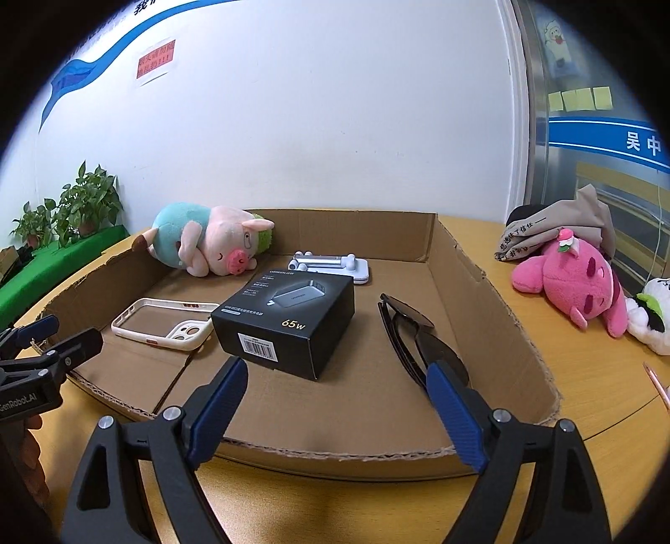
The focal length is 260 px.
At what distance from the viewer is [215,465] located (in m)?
0.129

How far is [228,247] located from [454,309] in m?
0.288

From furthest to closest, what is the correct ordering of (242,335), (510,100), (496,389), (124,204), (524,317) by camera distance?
(124,204)
(510,100)
(524,317)
(242,335)
(496,389)

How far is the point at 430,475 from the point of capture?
0.385ft

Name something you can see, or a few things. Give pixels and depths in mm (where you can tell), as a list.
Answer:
- white plush [653,314]
- sunglasses [439,352]: 188 mm
- cardboard tray [481,314]: 188 mm
- black charger box [288,319]: 194 mm
- pink plush [573,289]

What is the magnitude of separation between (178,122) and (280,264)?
2.768ft

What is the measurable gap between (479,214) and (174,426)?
3.172 feet

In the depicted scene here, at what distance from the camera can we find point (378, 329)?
0.257m

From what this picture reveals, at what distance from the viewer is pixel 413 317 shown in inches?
9.41

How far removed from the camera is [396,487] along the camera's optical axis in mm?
123

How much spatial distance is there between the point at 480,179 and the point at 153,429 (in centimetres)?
96.4

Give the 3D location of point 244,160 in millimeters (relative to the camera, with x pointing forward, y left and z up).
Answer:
(768, 318, 445)

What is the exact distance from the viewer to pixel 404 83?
1.958 ft

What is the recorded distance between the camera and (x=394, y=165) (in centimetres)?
74.5

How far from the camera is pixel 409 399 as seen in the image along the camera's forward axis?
0.592 feet

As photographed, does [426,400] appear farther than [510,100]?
No

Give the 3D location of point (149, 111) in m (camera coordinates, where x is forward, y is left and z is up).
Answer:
(0.649, 0.770, 0.737)

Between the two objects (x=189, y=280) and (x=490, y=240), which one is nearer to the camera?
(x=189, y=280)
